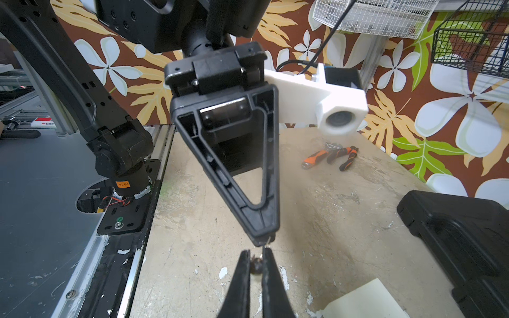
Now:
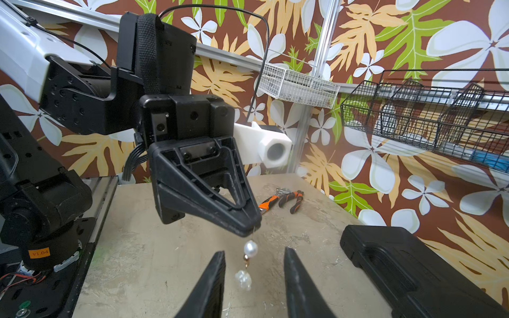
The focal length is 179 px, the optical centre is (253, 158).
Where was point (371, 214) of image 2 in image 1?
[447, 180]
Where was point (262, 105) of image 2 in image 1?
[318, 41]
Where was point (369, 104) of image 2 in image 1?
[487, 25]
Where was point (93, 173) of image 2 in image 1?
[155, 121]
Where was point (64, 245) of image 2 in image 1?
[138, 180]
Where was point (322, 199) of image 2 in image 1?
[381, 157]
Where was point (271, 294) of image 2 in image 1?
[311, 245]
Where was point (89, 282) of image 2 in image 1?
[159, 210]
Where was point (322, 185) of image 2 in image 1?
[384, 142]
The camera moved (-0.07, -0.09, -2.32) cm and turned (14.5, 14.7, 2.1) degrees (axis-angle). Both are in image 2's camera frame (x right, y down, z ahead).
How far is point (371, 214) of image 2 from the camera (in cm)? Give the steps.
Match in image 1: (447, 180)
Lens distortion: small
With the camera's turn undone = (447, 180) rotated by (-14.5, -14.7, -2.1) degrees = (376, 214)
Shift in x = 376 - 371 = 5 px, too small to triangulate
Depth: about 60.3 cm
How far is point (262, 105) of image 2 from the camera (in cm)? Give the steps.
Match in image 1: (318, 41)
Lens distortion: small, but non-square pixels can throw off triangulation
Depth: about 72.9 cm
